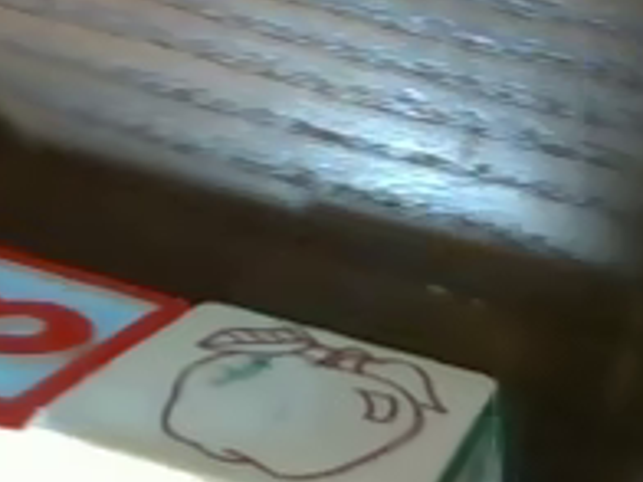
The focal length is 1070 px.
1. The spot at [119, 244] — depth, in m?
About 0.109 meters
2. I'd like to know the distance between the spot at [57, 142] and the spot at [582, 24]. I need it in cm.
About 5.3 centimeters
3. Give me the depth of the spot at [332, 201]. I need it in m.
About 0.099 meters
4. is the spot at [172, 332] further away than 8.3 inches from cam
No
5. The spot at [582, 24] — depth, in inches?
About 3.4 inches
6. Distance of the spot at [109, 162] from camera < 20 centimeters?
Yes
